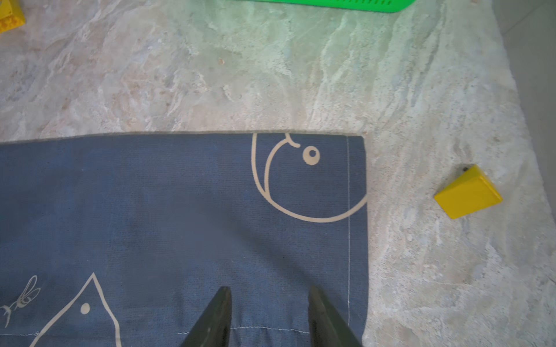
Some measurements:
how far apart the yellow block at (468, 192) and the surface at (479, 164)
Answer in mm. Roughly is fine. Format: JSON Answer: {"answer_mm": 50}
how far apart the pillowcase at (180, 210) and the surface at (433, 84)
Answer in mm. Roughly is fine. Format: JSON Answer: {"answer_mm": 334}
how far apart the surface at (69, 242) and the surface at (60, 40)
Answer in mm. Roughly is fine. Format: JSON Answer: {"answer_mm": 272}
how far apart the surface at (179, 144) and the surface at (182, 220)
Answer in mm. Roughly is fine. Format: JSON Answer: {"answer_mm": 87}
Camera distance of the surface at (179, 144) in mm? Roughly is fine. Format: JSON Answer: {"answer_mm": 243}
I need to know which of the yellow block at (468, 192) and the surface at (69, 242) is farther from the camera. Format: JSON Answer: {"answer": "surface at (69, 242)"}
